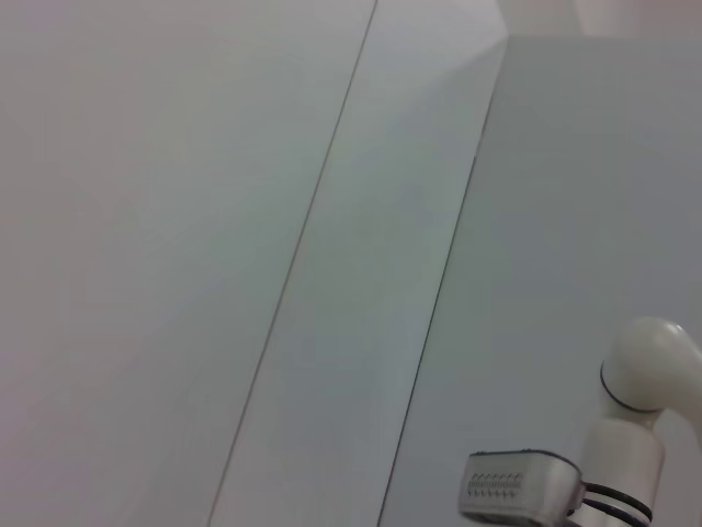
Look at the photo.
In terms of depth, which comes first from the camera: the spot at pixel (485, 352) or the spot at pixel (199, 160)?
The spot at pixel (199, 160)

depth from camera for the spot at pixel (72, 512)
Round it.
About 0.47 m

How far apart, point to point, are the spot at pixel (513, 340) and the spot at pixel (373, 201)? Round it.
About 0.28 m

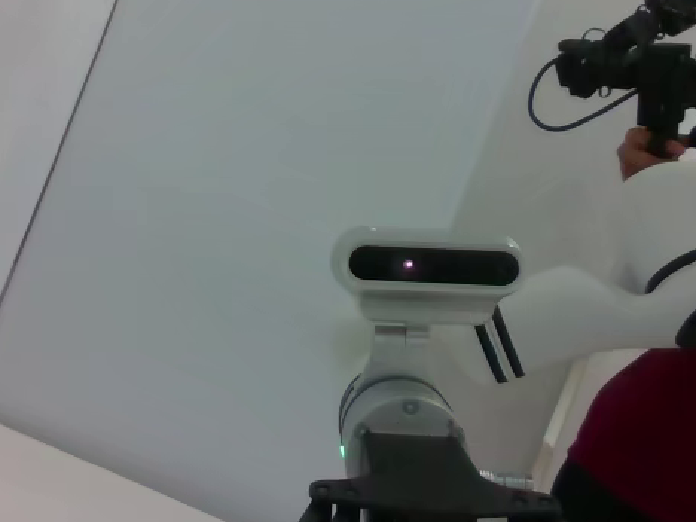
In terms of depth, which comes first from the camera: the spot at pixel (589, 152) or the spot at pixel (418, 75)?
The spot at pixel (418, 75)

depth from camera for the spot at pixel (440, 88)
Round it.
About 0.83 m

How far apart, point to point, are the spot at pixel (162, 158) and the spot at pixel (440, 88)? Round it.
About 0.26 m

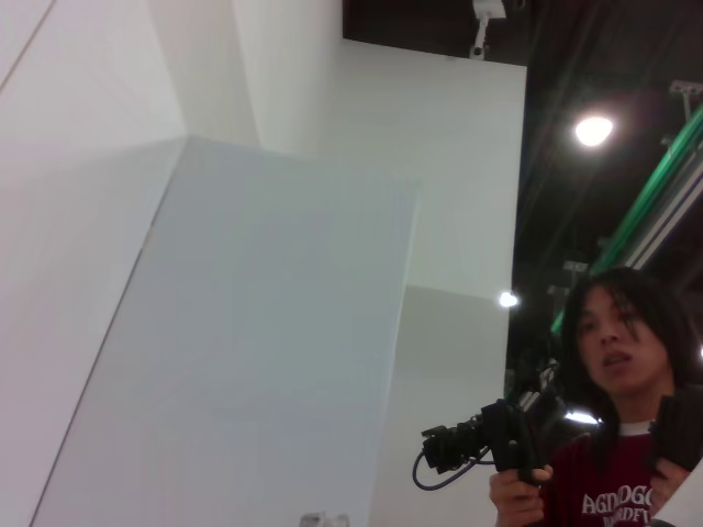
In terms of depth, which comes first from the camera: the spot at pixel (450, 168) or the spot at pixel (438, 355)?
The spot at pixel (438, 355)

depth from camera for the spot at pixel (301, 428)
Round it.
About 0.80 m

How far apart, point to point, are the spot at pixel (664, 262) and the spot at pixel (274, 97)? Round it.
About 2.59 m

